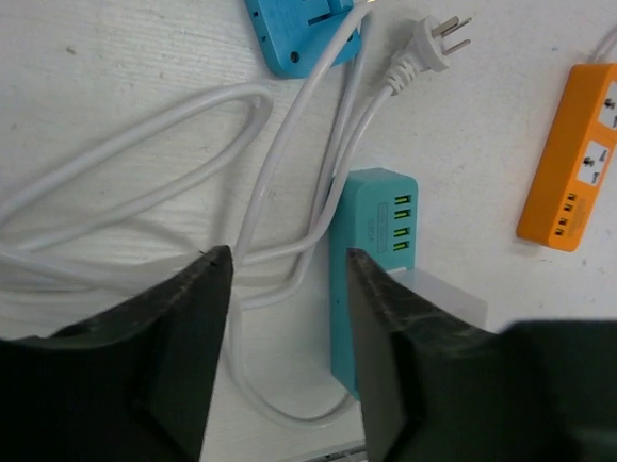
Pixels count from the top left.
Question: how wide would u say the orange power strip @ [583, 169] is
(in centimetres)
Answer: about 6.0 centimetres

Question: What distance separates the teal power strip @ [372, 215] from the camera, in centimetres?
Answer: about 25.6 centimetres

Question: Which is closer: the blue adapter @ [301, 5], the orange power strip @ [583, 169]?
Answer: the blue adapter

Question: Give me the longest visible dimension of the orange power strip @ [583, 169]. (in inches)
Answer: about 6.1 inches

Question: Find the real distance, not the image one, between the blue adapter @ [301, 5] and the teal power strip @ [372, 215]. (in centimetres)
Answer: about 12.5 centimetres

